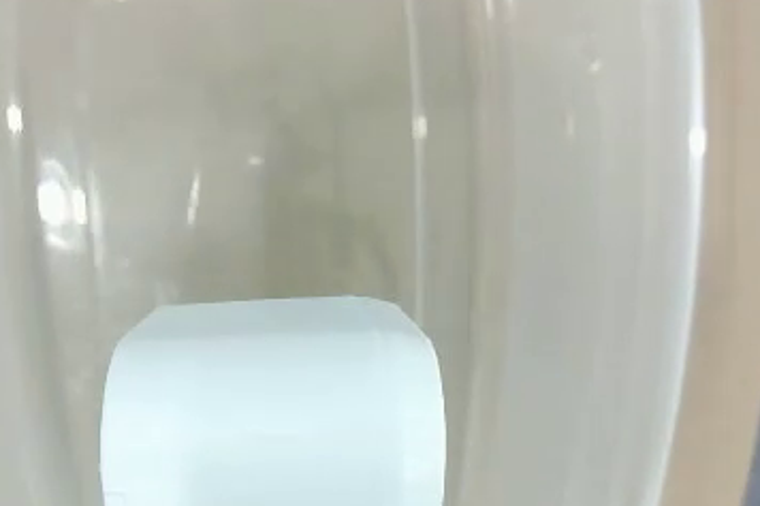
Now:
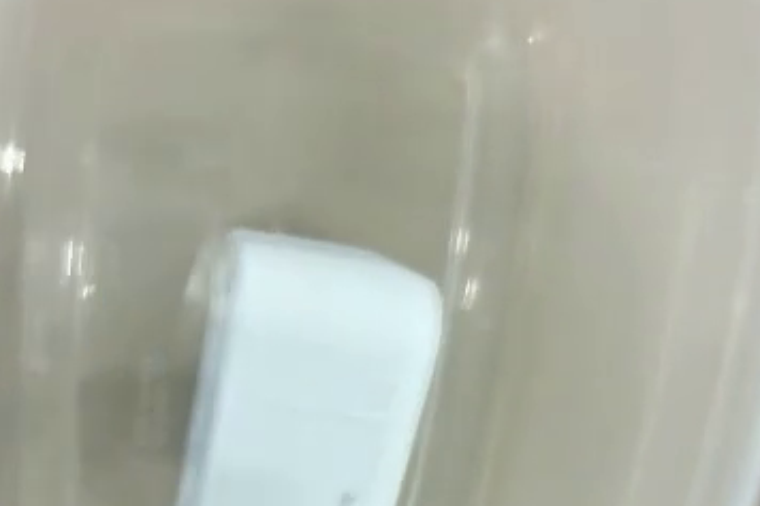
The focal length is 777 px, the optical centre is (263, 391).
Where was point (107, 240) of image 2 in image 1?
[108, 185]
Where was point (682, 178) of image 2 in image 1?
[596, 47]
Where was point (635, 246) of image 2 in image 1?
[571, 114]
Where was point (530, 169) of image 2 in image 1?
[473, 58]
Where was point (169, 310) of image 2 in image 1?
[172, 235]
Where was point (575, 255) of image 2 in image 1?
[527, 129]
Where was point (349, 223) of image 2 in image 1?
[314, 134]
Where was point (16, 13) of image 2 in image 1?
out of view
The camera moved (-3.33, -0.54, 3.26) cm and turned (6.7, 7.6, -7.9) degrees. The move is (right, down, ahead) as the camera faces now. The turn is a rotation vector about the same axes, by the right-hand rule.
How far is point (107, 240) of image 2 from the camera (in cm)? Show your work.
Match in image 1: (108, 185)
Lens distortion: too large to triangulate
Depth ≈ 22.6 cm
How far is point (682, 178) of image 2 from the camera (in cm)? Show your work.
Match in image 1: (596, 47)
Lens distortion: too large to triangulate
Depth ≈ 18.5 cm
